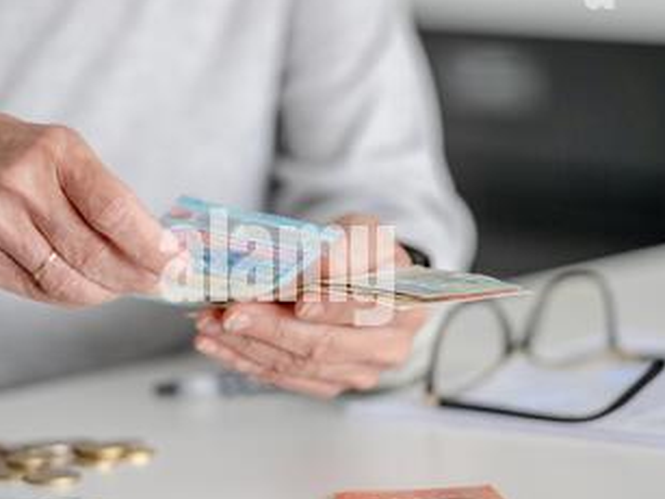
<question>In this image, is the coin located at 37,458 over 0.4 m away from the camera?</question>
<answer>Yes.</answer>
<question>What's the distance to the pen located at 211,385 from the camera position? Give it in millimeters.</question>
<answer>1124 mm.</answer>
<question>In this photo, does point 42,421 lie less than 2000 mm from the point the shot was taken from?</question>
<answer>Yes.</answer>
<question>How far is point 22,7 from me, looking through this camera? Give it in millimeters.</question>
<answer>1202 mm.</answer>
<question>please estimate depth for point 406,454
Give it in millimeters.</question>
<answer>1021 mm.</answer>
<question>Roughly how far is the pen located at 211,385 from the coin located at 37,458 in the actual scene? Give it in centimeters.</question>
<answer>14.6 cm.</answer>
